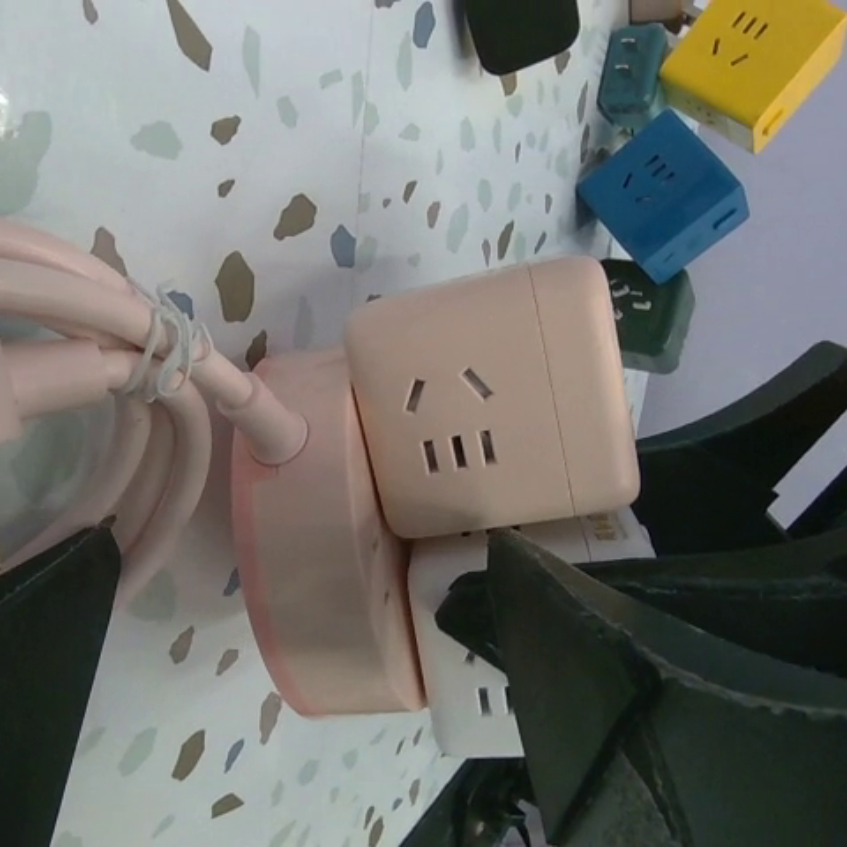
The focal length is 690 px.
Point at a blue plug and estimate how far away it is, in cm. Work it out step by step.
Location: (666, 194)
Endpoints: (623, 147), (708, 246)
Size in the image = sqrt((708 - 623)^2 + (246 - 147)^2) = 130 px
Physical size ≈ 7.1 cm
Distance from the camera = focal length * physical size / size in the image = 690 * 7.1 / 130 = 37.7 cm
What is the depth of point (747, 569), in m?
0.138
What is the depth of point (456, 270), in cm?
28.6
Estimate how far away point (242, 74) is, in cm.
17.0
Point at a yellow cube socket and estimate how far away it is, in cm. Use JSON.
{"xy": [752, 57], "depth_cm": 34.0}
